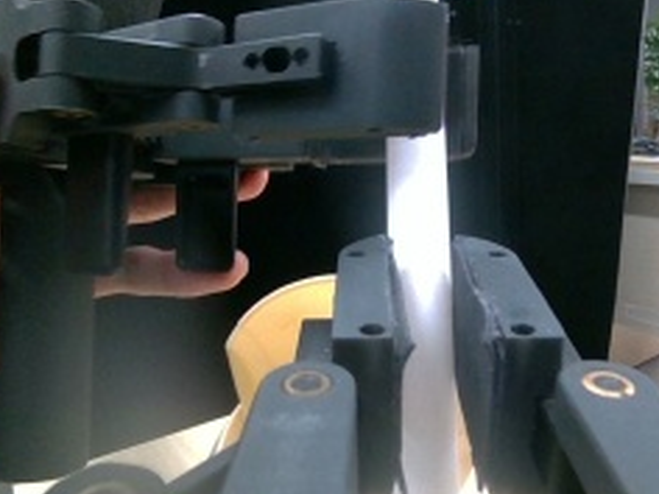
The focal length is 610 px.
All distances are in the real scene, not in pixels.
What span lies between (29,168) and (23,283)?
33 mm

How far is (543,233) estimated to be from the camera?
1.368m

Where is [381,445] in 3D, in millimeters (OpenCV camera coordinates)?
(7, 26, 80)

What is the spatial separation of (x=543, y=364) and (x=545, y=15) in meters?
1.410

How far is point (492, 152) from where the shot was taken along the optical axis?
4.432 ft

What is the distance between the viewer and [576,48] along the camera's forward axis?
51.42 inches

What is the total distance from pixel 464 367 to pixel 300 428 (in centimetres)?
3.6

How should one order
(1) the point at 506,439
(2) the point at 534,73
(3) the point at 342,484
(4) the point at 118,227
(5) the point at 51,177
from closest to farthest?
1. (3) the point at 342,484
2. (1) the point at 506,439
3. (4) the point at 118,227
4. (5) the point at 51,177
5. (2) the point at 534,73

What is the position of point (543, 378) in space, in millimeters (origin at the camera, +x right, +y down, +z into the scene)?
(27, 17, 75)

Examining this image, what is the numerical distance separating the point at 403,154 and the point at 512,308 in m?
0.050

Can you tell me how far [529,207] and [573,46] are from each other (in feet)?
1.210

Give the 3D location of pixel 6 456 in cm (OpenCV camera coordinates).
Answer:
(-9.2, 6.0, 17.9)

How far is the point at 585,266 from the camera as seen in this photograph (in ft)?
4.549

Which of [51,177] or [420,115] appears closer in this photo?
[420,115]

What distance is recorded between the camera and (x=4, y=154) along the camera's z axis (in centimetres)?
15.6

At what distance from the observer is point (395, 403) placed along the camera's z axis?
7.7 cm

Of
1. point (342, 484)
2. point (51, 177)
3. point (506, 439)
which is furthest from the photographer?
point (51, 177)

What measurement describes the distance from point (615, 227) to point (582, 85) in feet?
1.108

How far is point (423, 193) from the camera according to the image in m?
0.119

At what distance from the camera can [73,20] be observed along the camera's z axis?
11.6 centimetres

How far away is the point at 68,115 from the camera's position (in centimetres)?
13.4

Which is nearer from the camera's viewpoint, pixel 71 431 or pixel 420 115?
pixel 420 115

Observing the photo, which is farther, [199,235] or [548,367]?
[199,235]
